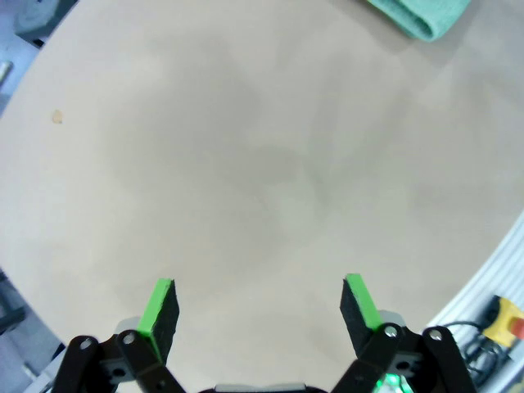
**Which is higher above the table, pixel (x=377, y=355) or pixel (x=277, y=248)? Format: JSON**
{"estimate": "pixel (x=377, y=355)"}

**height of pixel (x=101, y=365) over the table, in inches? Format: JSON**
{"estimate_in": 8.4}

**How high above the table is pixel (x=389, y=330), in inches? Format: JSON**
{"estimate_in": 7.9}

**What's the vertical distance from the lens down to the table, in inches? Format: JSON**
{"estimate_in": 11.2}

